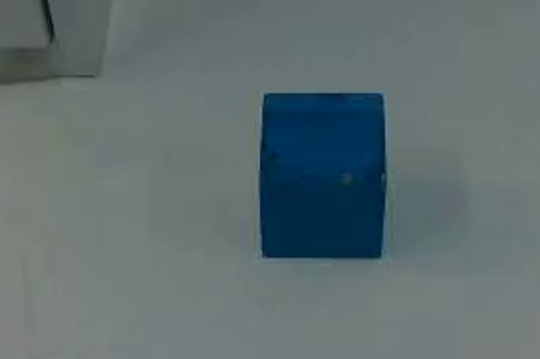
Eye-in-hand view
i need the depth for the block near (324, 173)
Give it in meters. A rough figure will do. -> 0.47m from the camera.
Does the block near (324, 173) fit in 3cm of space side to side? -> Nope
